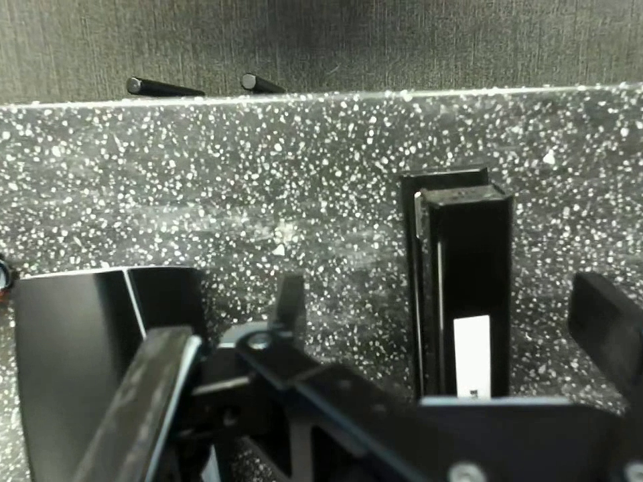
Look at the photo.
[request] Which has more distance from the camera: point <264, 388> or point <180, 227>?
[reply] point <180, 227>
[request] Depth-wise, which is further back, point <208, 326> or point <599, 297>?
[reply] point <208, 326>
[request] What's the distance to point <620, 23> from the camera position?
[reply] 0.969 m
